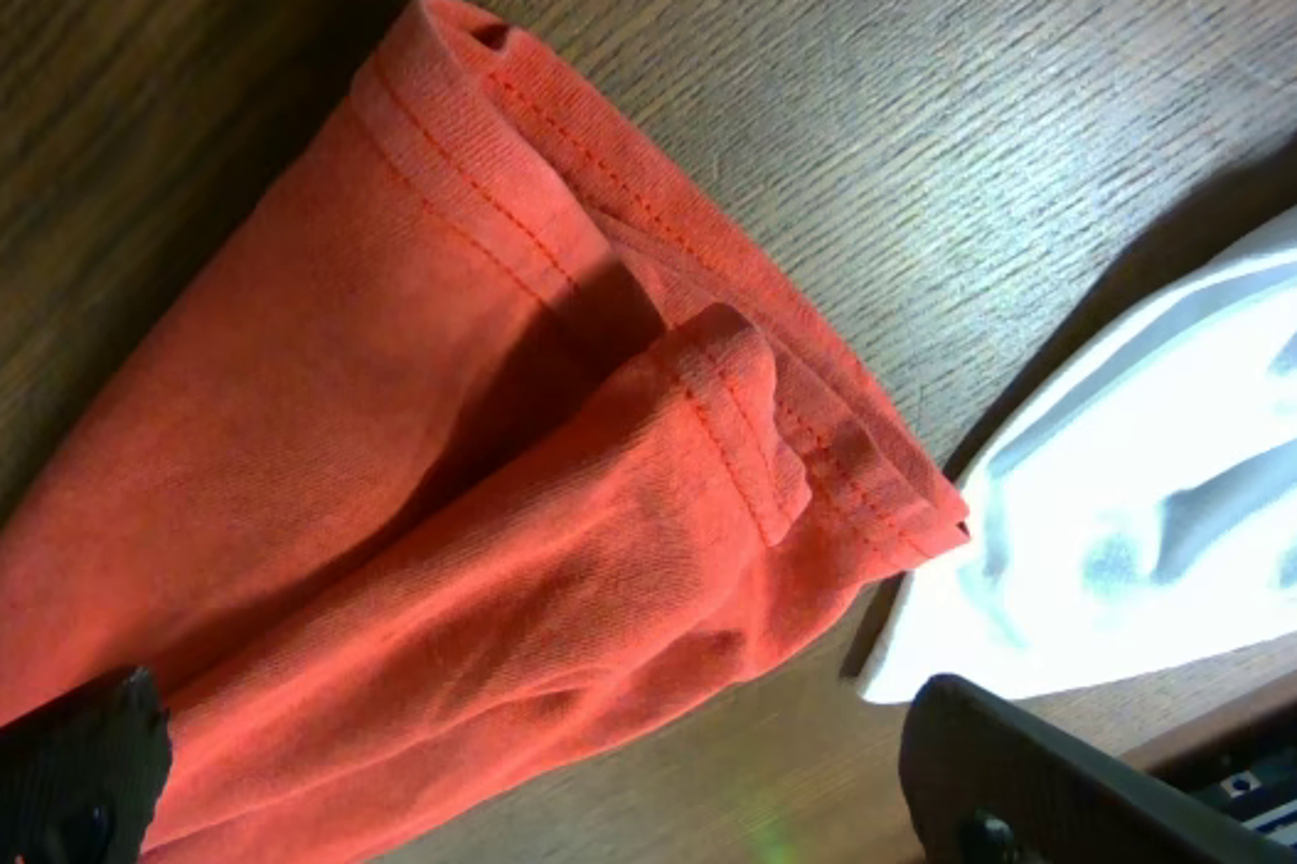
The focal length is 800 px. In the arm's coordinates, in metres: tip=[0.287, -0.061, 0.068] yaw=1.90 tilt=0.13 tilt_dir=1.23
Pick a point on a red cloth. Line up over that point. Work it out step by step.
Red cloth: at (488, 473)
Going straight down, the gripper lands at: (505, 475)
Gap right in the picture ≈ -0.003 m
Gap up in the picture ≈ -0.004 m
Picture right, in the arm's axes = (cos(yaw), sin(yaw)) = (cos(1.90), sin(1.90)) = (-0.323, 0.946)
Picture up, in the arm's axes = (-sin(yaw), cos(yaw)) = (-0.946, -0.323)
Move = gap right × picture right + gap up × picture up = -0.003 × (-0.323, 0.946) + (-0.004) × (-0.946, -0.323) = (0.005, -0.002) m
Goal = tip + move = (0.287, -0.061) + (0.005, -0.002) = (0.292, -0.063) m
Length of the move = √(0.005² + (-0.002)²) = 0.005 m
Already lined up (within 0.02 m)? 0.005 < 0.02, so yes
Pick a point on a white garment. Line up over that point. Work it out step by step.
White garment: at (1140, 564)
Going straight down, the gripper lands at: (505, 475)
Gap right in the picture ≈ 0.155 m
Gap up in the picture ≈ -0.049 m
Picture right, in the arm's axes = (cos(yaw), sin(yaw)) = (cos(1.90), sin(1.90)) = (-0.323, 0.946)
Picture up, in the arm's axes = (-sin(yaw), cos(yaw)) = (-0.946, -0.323)
Move = gap right × picture right + gap up × picture up = 0.155 × (-0.323, 0.946) + (-0.049) × (-0.946, -0.323) = (-0.004, 0.162) m
Goal = tip + move = (0.287, -0.061) + (-0.004, 0.162) = (0.283, 0.101) m
Length of the move = √((-0.004)² + 0.162²) = 0.162 m
Already lined up (within 0.02 m)? 0.162 ≥ 0.02, so no
